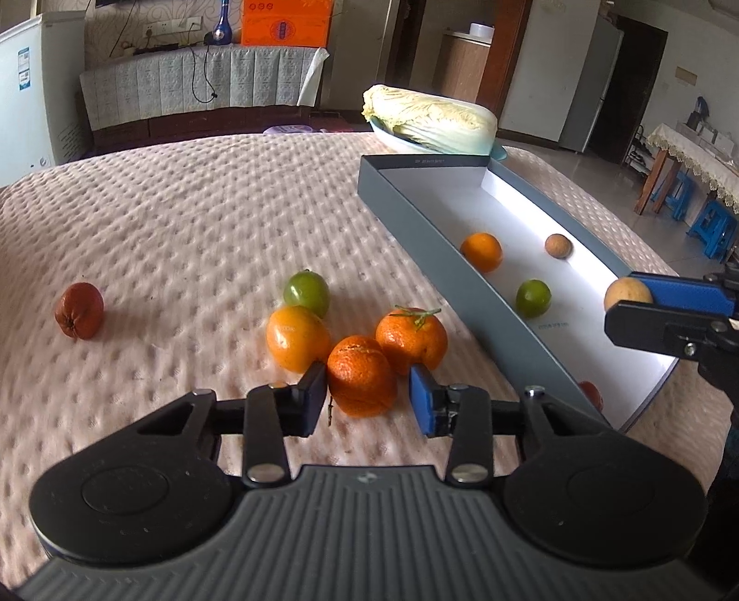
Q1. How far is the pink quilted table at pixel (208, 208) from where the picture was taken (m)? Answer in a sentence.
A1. The range from the camera to the pink quilted table at pixel (208, 208) is 0.277 m.

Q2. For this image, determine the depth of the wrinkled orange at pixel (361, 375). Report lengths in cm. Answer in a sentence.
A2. From the lens, the wrinkled orange at pixel (361, 375) is about 14.5 cm away.

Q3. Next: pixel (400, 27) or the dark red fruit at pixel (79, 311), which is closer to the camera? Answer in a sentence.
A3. For pixel (400, 27) versus the dark red fruit at pixel (79, 311), closer to the camera is the dark red fruit at pixel (79, 311).

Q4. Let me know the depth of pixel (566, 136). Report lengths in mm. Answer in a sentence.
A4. Seen from the camera, pixel (566, 136) lies at a depth of 2635 mm.

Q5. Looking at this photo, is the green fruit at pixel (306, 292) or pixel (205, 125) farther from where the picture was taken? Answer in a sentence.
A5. Of the green fruit at pixel (306, 292) and pixel (205, 125), the one farther from the camera is pixel (205, 125).

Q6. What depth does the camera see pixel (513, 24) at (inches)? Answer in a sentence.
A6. From the viewpoint of this photo, pixel (513, 24) is 69.5 in away.

